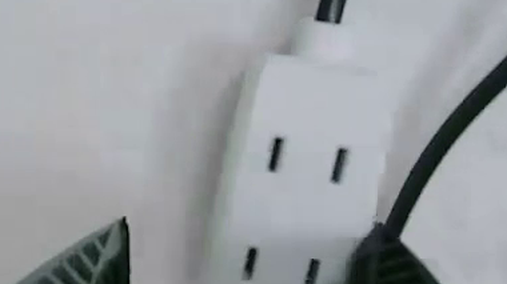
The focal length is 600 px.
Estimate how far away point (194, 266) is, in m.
0.145
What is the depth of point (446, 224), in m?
0.137
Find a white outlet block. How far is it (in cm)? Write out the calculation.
Position in the image: (304, 191)
Endpoints: (222, 164), (377, 201)
Apparent size = √((377 - 222)² + (201 - 164)²) = 159 px
True size ≈ 3.3 cm
Distance from the camera = focal length × true size / apparent size = 600 × 3.3 / 159 = 12.5 cm
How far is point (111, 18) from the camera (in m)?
0.139
